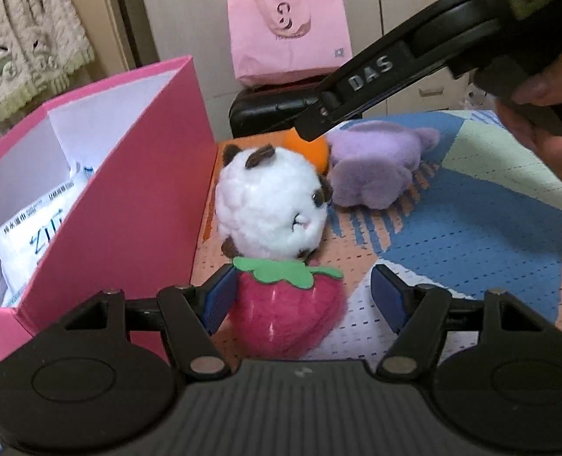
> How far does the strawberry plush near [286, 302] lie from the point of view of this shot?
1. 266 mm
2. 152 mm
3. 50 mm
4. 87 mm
2
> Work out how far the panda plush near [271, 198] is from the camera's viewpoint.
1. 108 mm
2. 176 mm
2
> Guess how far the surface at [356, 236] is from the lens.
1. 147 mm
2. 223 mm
2
